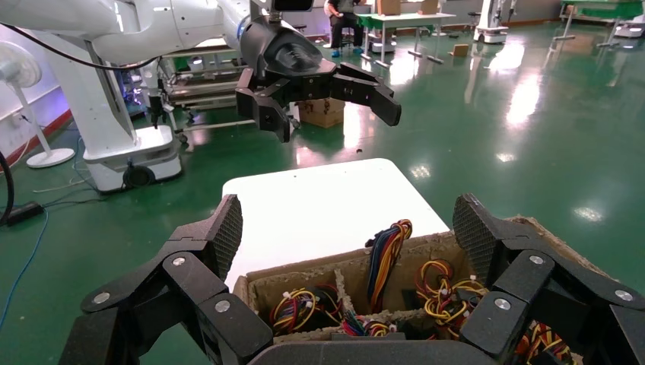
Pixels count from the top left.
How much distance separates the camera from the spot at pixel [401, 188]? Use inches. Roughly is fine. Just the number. 40
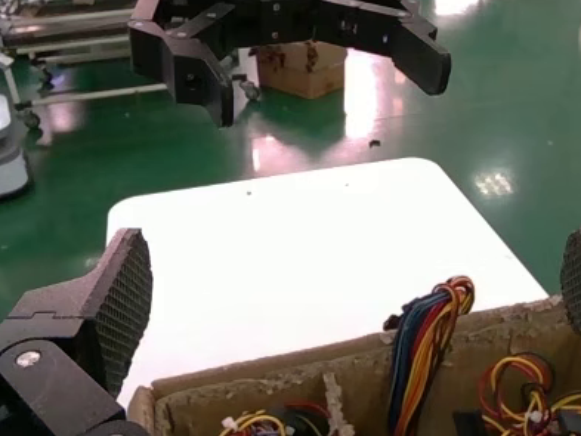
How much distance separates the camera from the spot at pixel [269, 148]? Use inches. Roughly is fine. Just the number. 109
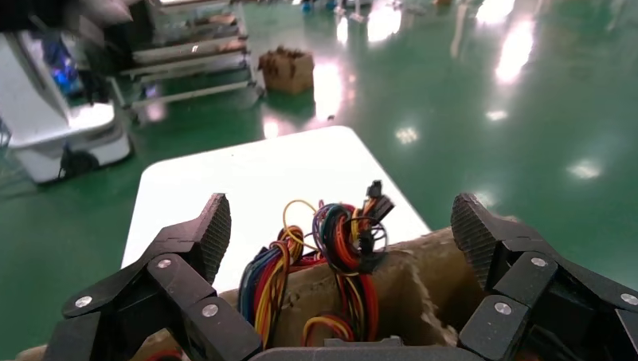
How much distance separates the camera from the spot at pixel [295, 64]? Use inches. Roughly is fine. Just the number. 110
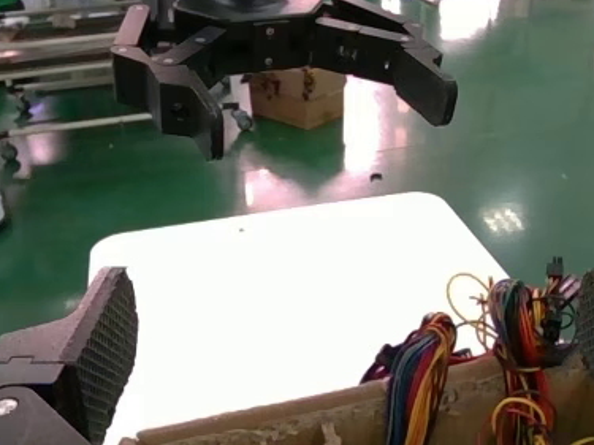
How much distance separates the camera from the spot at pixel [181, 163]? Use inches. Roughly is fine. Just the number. 116
